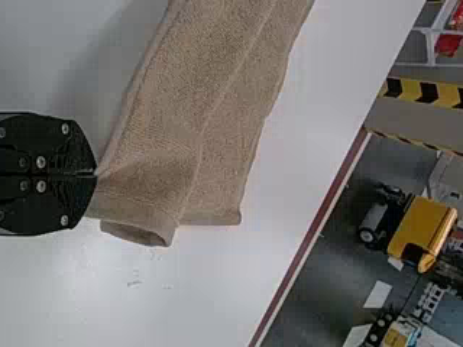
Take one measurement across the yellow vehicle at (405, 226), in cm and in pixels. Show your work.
Real span: about 71.3 cm
Endpoints: (392, 255), (420, 197)
Apparent span = sqrt((420 - 392)^2 + (255 - 197)^2) = 64 px
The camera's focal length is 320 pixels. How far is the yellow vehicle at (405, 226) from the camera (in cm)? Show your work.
Distance = focal length * real span / apparent span = 320 * 71.3 / 64 = 356.5 cm
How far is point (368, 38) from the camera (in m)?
0.45
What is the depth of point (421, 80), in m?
1.84
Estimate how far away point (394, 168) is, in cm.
381.8
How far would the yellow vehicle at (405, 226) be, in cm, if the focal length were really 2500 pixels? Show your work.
Distance = focal length * real span / apparent span = 2500 * 71.3 / 64 = 2785.2 cm
